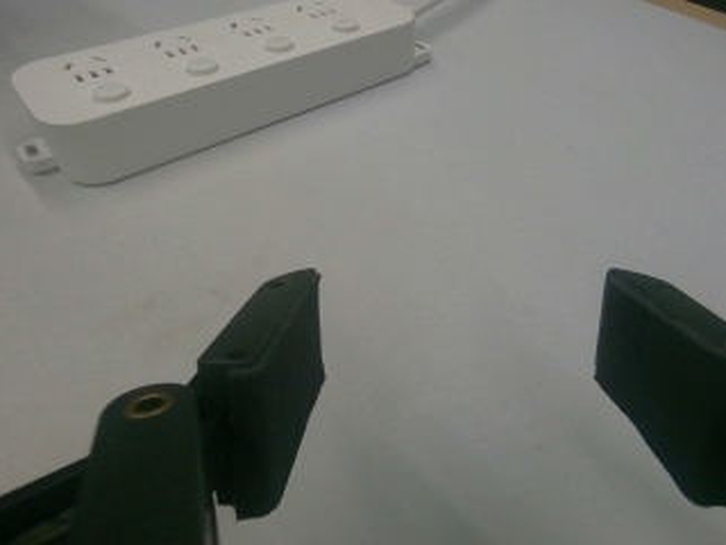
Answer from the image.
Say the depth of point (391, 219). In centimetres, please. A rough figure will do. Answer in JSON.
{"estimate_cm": 21}
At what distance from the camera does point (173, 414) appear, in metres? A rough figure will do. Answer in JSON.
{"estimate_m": 0.07}
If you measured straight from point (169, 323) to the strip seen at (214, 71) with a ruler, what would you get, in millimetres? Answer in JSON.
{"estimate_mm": 128}
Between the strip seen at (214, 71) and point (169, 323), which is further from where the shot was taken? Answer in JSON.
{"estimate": "strip seen at (214, 71)"}
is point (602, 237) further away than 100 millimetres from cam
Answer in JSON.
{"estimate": true}
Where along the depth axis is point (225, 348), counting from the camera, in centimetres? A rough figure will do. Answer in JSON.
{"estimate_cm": 7}
